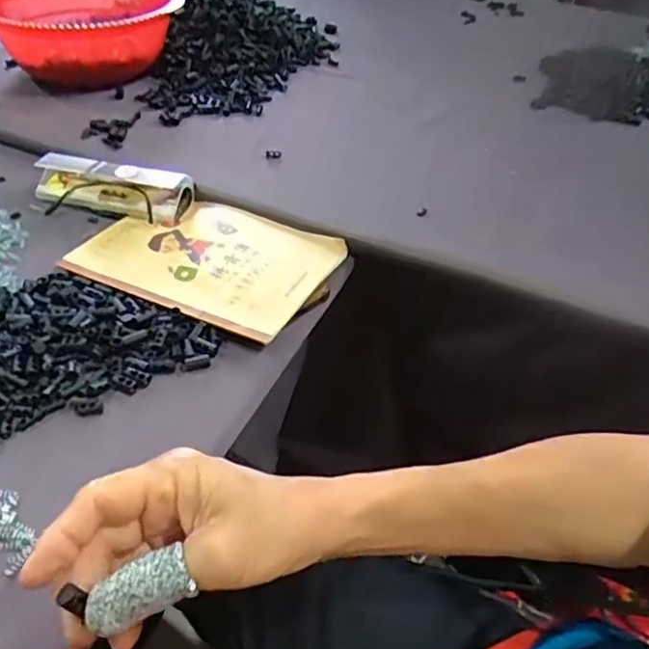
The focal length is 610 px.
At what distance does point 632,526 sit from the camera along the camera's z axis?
338 millimetres

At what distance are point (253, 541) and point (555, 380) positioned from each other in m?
0.40

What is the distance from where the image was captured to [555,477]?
0.33 m

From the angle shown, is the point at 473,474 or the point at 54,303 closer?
the point at 473,474

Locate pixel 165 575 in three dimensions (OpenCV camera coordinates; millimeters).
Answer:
(-66, 104, 253)

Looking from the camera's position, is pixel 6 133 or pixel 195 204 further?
pixel 6 133

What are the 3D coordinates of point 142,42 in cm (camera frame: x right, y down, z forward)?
(-23.1, -35.6, 76.8)

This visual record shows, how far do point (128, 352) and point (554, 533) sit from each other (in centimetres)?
30.9

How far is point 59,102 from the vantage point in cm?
74.3

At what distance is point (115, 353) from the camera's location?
44.8 centimetres

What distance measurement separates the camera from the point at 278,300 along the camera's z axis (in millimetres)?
502

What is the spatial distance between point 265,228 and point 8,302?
22.6 cm

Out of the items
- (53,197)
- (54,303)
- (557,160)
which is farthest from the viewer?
(557,160)

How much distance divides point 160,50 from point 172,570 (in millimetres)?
722

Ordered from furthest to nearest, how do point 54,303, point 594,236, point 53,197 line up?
point 594,236 → point 53,197 → point 54,303

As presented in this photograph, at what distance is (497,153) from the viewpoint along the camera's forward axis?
948 millimetres

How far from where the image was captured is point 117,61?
746 millimetres

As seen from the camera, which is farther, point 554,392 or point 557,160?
point 557,160

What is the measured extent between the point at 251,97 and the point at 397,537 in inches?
23.76

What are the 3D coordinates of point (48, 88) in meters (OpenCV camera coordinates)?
(-0.350, -0.300, 0.771)

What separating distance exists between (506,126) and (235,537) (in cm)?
79.0

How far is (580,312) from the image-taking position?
19.36 inches

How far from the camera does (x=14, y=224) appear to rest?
0.58 meters
